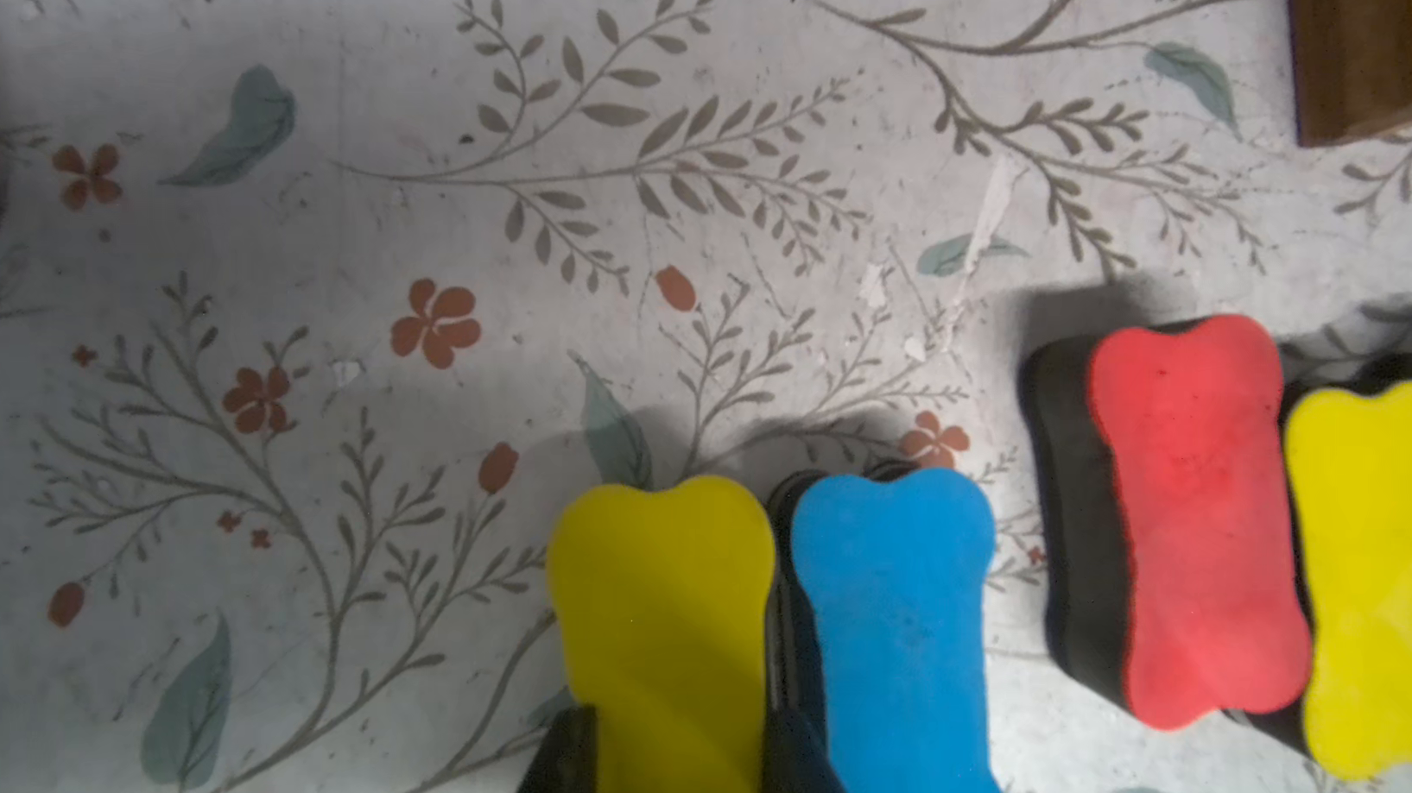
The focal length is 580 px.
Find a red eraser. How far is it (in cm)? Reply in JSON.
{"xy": [1182, 395], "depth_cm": 10.5}
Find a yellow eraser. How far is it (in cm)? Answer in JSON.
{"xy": [669, 765], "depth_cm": 8.8}
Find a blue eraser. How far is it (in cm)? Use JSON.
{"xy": [894, 568], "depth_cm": 10.2}
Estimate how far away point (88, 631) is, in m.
0.108
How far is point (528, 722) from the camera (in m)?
0.115
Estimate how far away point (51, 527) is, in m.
0.108
